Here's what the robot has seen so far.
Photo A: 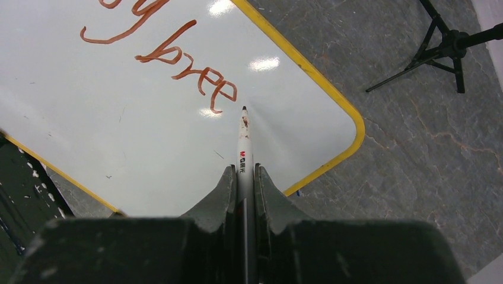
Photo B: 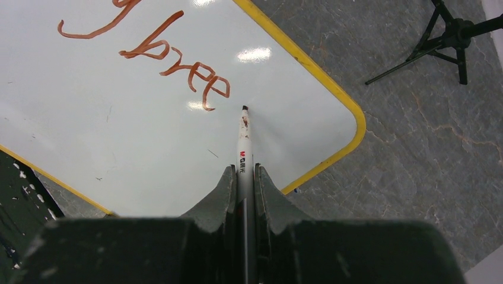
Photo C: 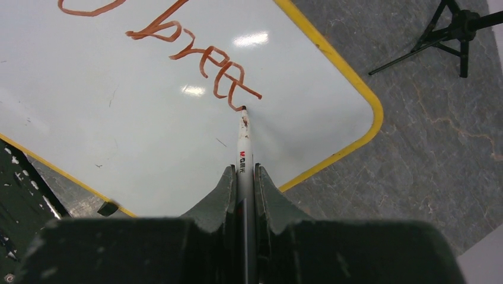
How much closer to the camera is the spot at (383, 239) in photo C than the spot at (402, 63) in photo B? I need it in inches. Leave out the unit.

13

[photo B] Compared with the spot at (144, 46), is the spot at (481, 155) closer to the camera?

no

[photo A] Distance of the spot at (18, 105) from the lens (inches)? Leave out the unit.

10

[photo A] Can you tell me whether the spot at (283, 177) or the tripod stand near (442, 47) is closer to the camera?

spot at (283, 177)

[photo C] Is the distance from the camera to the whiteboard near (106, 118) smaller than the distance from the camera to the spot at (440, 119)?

yes

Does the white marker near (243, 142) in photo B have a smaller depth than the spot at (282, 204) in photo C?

no

